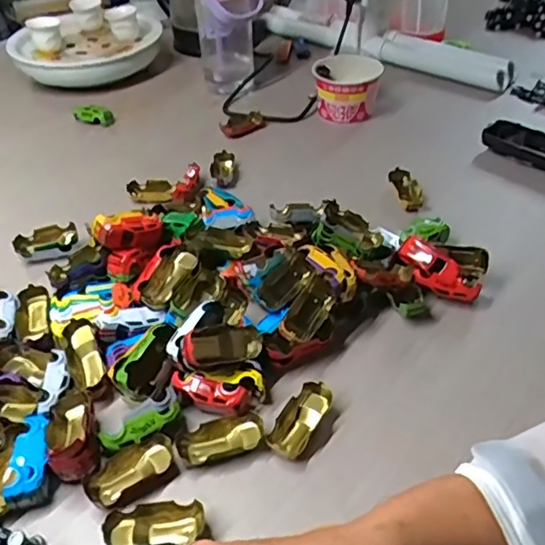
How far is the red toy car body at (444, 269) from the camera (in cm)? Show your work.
Opposite edges: (397, 249), (479, 295)
Physical size ~ 8.7 cm
Size in pixels = sqrt((479 - 397)**2 + (295 - 249)**2) = 94 px
Focal length ~ 580 px
Distance = focal length * physical size / size in pixels = 580 * 8.7 / 94 = 53.7 cm
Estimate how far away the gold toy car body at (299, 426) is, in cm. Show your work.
Opposite edges: (322, 382), (278, 454)
Physical size ~ 6.5 cm
Size in pixels = sqrt((322 - 278)**2 + (454 - 382)**2) = 84 px
Distance = focal length * physical size / size in pixels = 580 * 6.5 / 84 = 44.9 cm
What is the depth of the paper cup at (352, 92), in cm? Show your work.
Opposite edges: (311, 71), (383, 71)
Physical size ~ 10.1 cm
Size in pixels = 383 - 311 = 72 px
Distance = focal length * physical size / size in pixels = 580 * 10.1 / 72 = 81.4 cm
